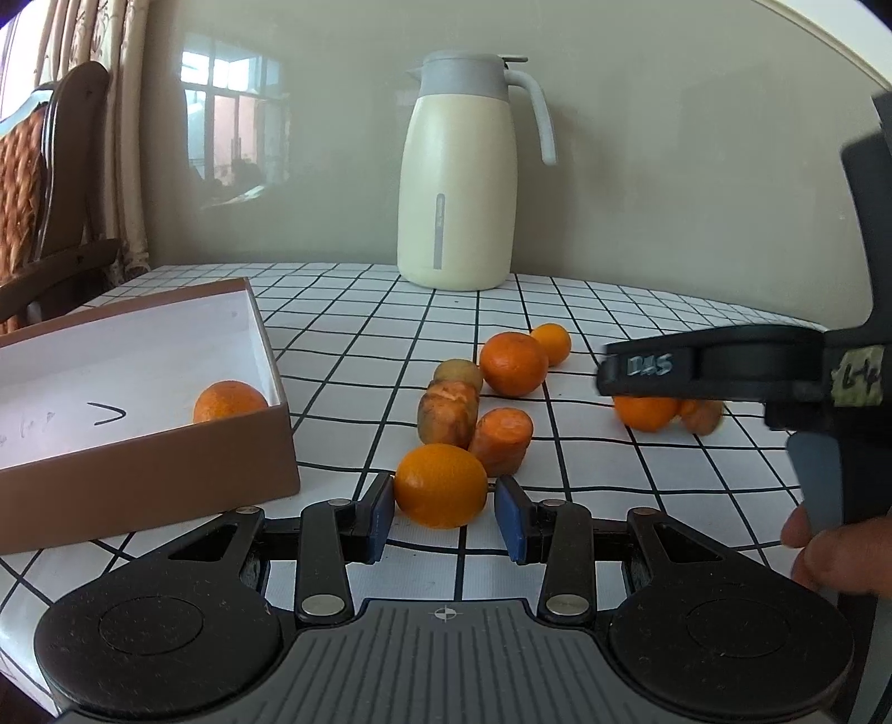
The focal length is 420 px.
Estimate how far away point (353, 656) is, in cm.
4.9
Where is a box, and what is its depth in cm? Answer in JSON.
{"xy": [103, 451], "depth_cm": 11.6}
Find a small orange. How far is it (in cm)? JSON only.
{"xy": [441, 488], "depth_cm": 13.8}
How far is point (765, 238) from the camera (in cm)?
48.5
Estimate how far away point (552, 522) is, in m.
0.096
